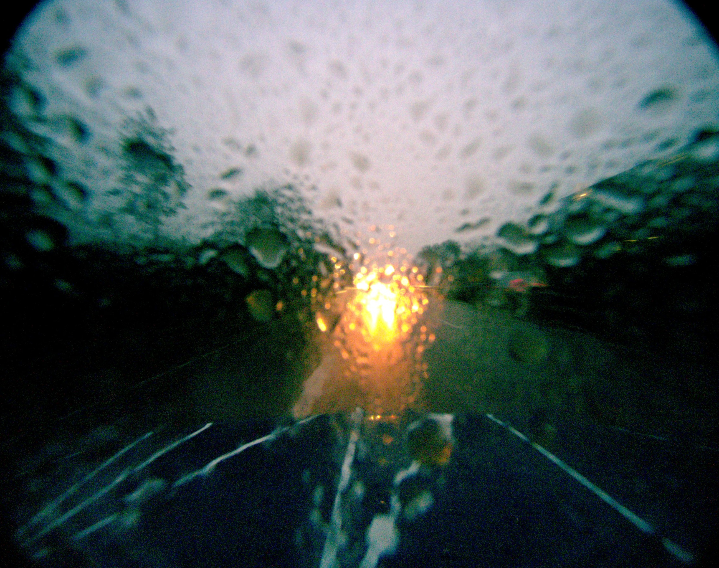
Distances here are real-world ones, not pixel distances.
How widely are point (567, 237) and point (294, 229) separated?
38.6 m

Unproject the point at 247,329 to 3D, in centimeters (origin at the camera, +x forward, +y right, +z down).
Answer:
(1020, -456, 171)

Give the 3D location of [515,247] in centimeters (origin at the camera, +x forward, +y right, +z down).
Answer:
(4521, 2768, -698)

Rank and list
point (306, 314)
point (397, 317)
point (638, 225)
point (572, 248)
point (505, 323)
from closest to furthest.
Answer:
point (505, 323)
point (397, 317)
point (306, 314)
point (638, 225)
point (572, 248)

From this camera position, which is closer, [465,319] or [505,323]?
[505,323]

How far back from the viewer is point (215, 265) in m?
18.4

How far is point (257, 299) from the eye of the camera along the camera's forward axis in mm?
23402

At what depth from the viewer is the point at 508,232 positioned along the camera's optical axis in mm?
44472

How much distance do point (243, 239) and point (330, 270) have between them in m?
41.7

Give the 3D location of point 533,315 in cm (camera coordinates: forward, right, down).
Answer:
(1115, 761, 127)

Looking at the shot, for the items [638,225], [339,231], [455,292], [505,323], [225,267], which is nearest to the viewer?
[505,323]

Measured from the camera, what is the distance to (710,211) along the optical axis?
2016 centimetres

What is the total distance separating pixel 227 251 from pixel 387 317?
42.8 ft

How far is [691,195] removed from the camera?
22824 mm

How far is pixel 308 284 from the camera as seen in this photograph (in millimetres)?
44591

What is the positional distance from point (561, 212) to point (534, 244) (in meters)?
22.7

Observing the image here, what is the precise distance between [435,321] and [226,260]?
1527cm

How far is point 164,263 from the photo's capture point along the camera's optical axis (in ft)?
55.3

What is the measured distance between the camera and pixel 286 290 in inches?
1314

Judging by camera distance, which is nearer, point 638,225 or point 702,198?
point 702,198

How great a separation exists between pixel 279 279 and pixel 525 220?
140ft

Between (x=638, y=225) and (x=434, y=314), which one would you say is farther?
(x=638, y=225)

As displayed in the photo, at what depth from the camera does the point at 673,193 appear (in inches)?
847
